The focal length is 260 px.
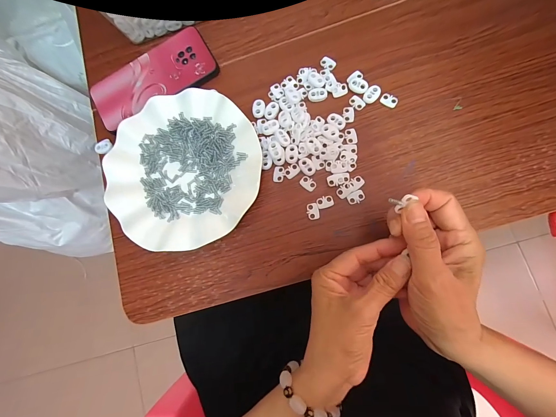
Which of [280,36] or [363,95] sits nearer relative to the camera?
[363,95]

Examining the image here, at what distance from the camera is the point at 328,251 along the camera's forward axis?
0.941 ft

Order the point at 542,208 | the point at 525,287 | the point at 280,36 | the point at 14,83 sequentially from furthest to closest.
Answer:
the point at 525,287 → the point at 14,83 → the point at 280,36 → the point at 542,208

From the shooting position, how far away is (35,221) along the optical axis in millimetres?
595

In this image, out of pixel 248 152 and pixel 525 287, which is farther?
pixel 525 287

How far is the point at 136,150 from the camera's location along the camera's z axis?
1.050 ft

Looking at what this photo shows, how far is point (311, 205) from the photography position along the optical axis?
295 millimetres

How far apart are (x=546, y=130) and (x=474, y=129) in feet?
0.23

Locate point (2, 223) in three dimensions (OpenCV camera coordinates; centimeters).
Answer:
(-59.2, 3.2, 55.6)

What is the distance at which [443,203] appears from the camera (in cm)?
21.0

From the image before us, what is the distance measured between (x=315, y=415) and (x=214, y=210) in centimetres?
21.3

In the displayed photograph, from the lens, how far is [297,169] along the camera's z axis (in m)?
0.30

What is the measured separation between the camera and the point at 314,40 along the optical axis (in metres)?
0.33

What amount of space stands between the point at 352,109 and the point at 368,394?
366 millimetres

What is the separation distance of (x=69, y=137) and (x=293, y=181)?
1.681 feet

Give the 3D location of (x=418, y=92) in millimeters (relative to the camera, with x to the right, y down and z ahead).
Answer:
(165, -136, 302)

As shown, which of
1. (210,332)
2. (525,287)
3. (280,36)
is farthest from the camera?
(525,287)

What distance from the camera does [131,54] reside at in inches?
14.08

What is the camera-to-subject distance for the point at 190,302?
301 millimetres

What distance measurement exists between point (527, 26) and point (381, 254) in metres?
0.32

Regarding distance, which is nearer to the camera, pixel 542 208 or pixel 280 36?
pixel 542 208

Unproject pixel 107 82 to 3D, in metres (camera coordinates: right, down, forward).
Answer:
(-0.226, -0.167, 0.343)

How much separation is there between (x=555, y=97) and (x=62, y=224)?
877 mm
